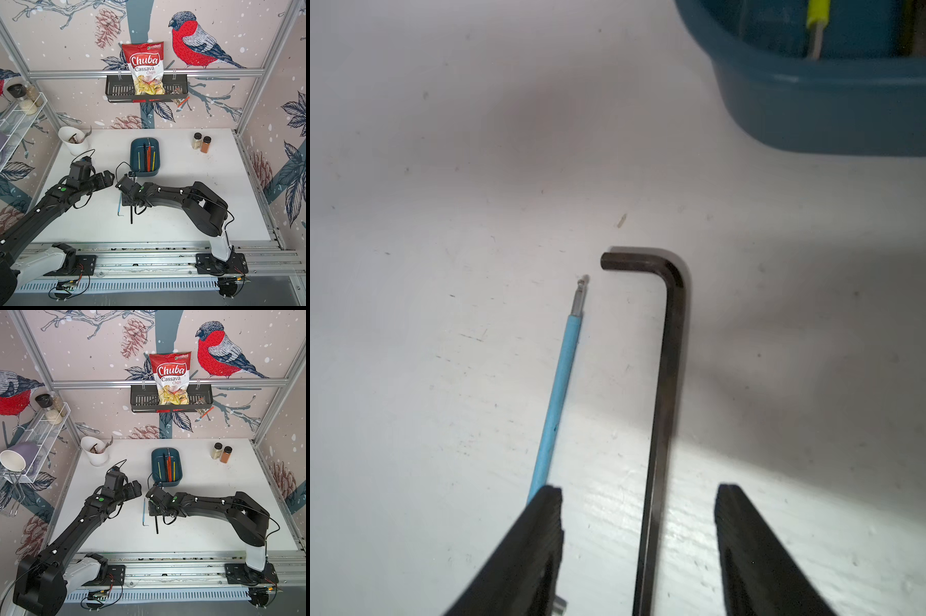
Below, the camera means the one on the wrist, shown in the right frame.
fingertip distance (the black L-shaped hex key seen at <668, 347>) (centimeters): 6.8
